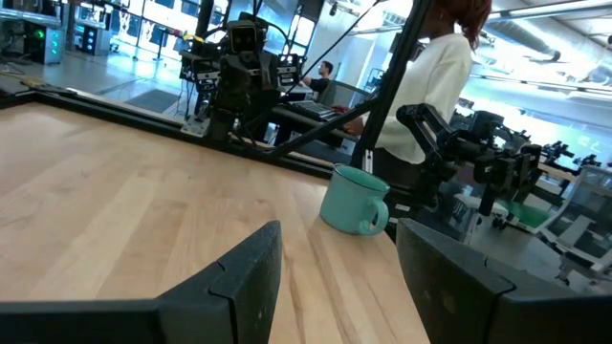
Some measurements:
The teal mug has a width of 11.3 centimeters.
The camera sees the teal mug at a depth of 52.4 centimeters.
